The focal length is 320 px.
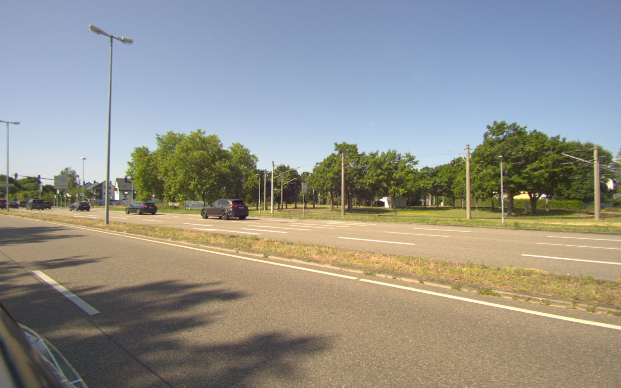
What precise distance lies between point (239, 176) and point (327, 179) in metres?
21.8

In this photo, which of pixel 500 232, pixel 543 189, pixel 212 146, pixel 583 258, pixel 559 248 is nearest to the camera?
pixel 583 258

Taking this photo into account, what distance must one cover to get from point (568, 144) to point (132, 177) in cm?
7654

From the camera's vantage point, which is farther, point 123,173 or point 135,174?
point 123,173

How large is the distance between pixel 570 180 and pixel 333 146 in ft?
113

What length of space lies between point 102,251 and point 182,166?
50.0 m

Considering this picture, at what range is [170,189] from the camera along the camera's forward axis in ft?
217

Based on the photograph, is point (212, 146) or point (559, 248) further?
point (212, 146)

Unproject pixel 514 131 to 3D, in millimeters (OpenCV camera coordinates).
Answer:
(26514, -7582, 41063)

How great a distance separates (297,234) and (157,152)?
64.2 meters

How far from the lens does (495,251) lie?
925 cm

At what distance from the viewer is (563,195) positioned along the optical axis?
7674cm

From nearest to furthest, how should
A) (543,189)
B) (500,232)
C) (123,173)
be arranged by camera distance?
(500,232) → (543,189) → (123,173)

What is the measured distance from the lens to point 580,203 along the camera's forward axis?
72312mm

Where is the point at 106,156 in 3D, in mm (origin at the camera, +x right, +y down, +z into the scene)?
(-10852, -1903, 17599)

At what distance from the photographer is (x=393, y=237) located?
13.5 meters

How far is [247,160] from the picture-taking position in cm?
7503

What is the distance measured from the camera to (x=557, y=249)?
9.93 meters

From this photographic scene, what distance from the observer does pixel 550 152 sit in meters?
41.8

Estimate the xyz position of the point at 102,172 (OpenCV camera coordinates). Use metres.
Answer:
(-10.93, -1.04, 17.37)

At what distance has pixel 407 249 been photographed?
9.47 metres

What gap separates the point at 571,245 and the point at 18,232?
23.1 m

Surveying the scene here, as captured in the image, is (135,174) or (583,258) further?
(135,174)
